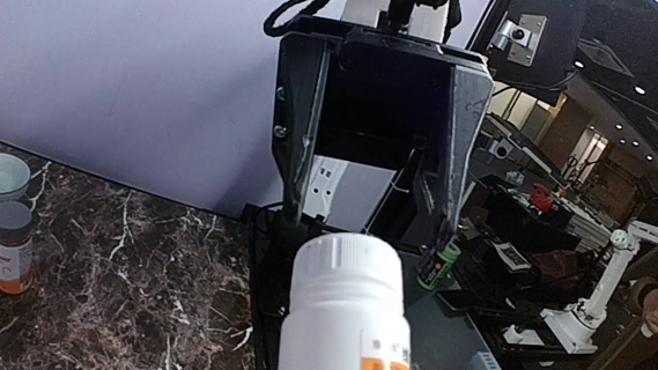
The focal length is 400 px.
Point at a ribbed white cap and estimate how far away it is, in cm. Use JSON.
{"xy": [340, 266], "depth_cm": 9.3}
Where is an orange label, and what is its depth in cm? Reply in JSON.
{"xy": [371, 367], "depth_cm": 7.6}
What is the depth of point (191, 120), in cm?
71.8
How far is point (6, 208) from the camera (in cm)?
34.1
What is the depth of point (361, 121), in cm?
19.7
